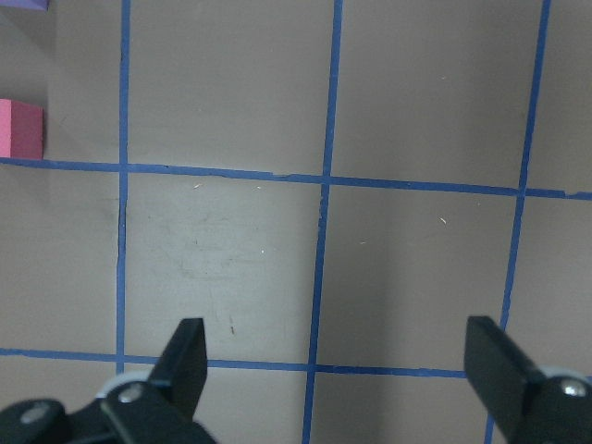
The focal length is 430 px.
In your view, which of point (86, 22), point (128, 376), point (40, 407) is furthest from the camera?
point (128, 376)

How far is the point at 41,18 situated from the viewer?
0.488 m

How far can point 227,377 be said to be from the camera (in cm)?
54.7

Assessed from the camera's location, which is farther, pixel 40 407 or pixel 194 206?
pixel 194 206

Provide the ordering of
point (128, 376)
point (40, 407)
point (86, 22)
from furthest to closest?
1. point (128, 376)
2. point (86, 22)
3. point (40, 407)

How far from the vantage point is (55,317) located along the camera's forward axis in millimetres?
530

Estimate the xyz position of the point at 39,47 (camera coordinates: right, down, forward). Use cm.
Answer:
(-30.2, -19.8, 49.1)

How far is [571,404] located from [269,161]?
0.449 metres

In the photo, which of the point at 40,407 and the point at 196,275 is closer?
the point at 40,407

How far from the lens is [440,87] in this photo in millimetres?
511

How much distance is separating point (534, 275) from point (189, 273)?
1.411ft

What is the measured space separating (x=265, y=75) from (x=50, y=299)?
0.375m

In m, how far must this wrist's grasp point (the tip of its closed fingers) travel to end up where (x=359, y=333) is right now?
0.404

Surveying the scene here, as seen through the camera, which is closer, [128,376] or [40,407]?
[40,407]

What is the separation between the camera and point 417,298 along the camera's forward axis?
542 millimetres

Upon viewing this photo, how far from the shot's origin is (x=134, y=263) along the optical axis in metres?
0.525

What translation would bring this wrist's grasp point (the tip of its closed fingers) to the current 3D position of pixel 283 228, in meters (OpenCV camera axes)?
(-0.036, -0.030, 0.367)

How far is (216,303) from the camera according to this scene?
53.5cm

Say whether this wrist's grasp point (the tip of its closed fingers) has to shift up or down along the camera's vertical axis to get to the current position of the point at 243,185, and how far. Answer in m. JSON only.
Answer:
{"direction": "up", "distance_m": 0.081}

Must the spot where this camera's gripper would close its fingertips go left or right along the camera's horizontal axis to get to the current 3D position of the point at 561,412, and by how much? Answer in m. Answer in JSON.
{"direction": "right", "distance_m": 0.042}

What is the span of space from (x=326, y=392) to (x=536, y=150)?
39.8cm

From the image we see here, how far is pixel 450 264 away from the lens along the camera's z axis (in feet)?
1.765

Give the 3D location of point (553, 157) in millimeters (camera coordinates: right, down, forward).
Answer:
(305, -77, 526)

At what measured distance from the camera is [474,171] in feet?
1.721

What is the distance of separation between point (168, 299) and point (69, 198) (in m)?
0.168

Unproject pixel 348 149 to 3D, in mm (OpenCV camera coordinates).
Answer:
(53, -85, 517)

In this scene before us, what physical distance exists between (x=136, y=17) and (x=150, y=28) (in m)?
0.019
